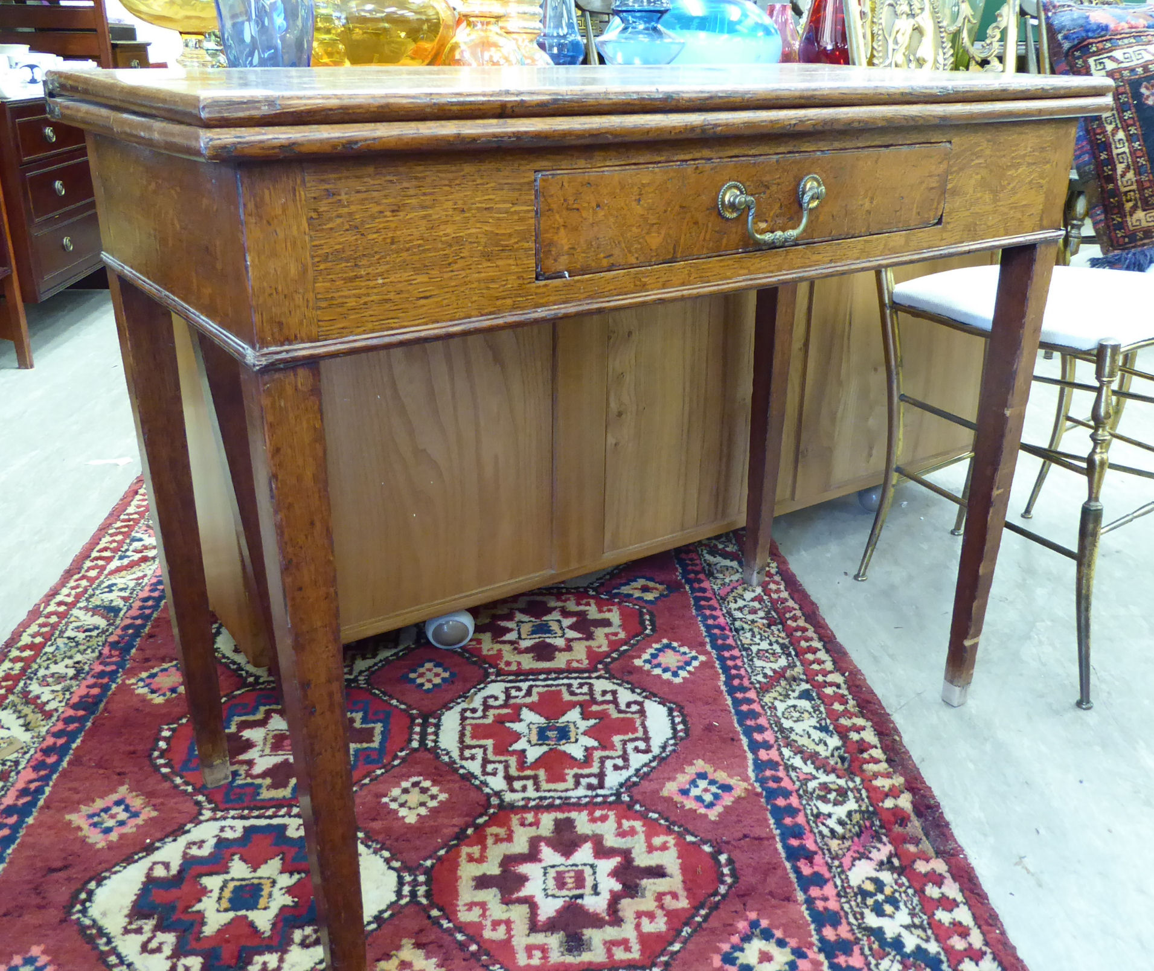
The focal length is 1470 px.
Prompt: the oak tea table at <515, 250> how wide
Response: 90 centimeters

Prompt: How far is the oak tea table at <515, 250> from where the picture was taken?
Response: 127 centimeters

